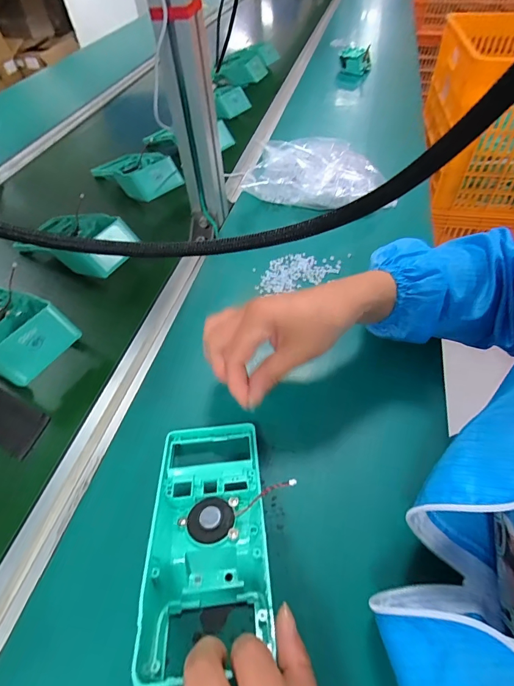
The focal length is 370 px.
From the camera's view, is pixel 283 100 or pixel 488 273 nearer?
pixel 488 273

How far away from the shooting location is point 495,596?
25.1 cm

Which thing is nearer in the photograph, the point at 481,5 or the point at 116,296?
the point at 116,296

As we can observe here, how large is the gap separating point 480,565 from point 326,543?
106mm

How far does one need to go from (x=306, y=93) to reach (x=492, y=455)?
3.409 feet

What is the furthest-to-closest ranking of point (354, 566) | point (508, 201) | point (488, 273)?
point (508, 201) → point (488, 273) → point (354, 566)

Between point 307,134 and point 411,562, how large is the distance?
114.5 centimetres

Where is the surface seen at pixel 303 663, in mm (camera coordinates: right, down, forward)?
(26, 177, 224)

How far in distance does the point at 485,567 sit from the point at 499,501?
0.268 ft

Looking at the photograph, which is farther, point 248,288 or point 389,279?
point 248,288

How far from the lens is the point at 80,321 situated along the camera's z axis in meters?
0.455

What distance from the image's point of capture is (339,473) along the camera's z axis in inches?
13.33

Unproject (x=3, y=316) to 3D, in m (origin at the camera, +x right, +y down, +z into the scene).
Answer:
(-0.296, -0.034, 0.443)

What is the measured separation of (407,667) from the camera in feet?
0.729

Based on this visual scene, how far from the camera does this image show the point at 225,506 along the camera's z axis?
0.301 metres

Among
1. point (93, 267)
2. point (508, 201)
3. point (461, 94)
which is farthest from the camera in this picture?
point (508, 201)

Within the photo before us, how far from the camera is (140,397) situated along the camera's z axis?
0.388 meters

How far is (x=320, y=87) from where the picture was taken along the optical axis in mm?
928

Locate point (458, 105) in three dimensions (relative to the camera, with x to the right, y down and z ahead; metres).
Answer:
(0.542, -0.640, 0.943)

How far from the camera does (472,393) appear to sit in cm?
104.0

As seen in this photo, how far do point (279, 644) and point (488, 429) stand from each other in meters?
0.176

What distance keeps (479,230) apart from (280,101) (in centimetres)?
72.1

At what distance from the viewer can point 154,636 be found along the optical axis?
0.864 feet
